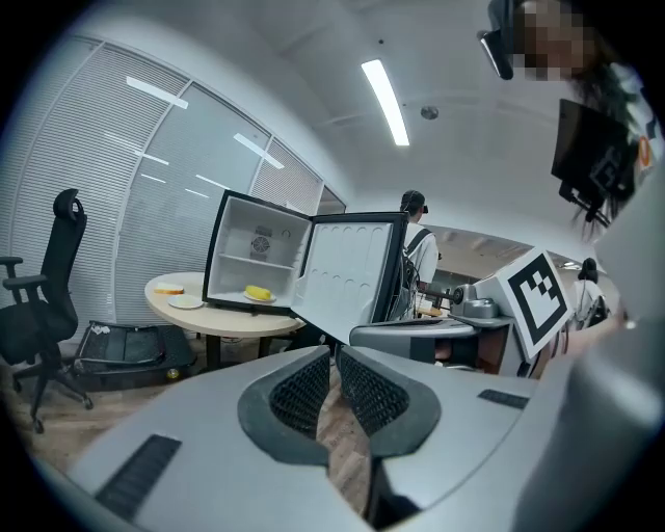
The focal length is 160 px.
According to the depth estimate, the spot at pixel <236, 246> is 72.2 centimeters from the camera.
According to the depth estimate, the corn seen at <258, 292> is 63.4 centimeters from the camera.
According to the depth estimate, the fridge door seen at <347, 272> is 51.3 centimeters from the camera.
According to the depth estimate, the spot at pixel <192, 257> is 112.9 centimeters from the camera.
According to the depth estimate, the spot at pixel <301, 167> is 195.9 centimeters from the camera.
